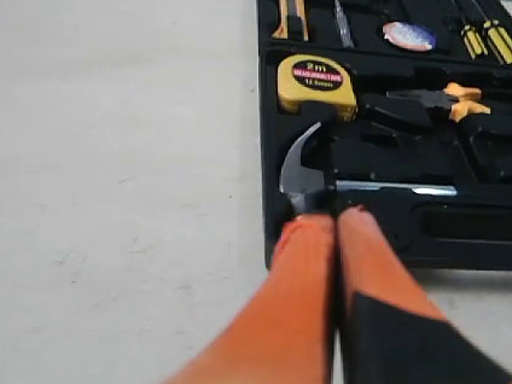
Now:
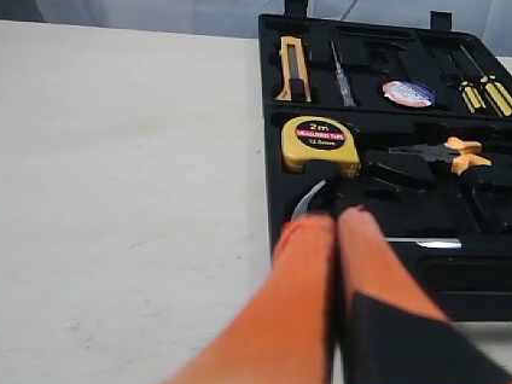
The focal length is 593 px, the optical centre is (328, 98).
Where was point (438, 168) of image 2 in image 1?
[437, 114]
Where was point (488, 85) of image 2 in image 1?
[491, 30]
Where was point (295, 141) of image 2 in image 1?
[291, 81]
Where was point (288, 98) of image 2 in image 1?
[284, 36]
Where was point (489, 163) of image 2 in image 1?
[488, 111]
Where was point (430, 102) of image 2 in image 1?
[431, 45]
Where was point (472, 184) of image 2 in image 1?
[471, 131]
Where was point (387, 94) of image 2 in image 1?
[386, 36]
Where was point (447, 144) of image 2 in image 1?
[446, 90]
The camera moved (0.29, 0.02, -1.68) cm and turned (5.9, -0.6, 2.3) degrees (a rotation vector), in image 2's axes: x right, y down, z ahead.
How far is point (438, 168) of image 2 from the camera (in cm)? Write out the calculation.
Same point in image 1: (437, 114)
Lens distortion: small
Without the rotation = (437, 114) rotated by (-5.9, 0.6, -2.3) degrees = (446, 171)
Shift in x = 446 - 438 = 8 px, too small to triangulate
Estimated depth ≈ 47.9 cm
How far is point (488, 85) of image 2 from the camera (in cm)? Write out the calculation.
Same point in image 1: (491, 30)
Lens distortion: small
Without the rotation = (491, 30) rotated by (-5.9, 0.6, -2.3) degrees = (495, 85)
Shift in x = 495 - 488 = 7 px, too small to triangulate
Estimated depth ≈ 62.2 cm
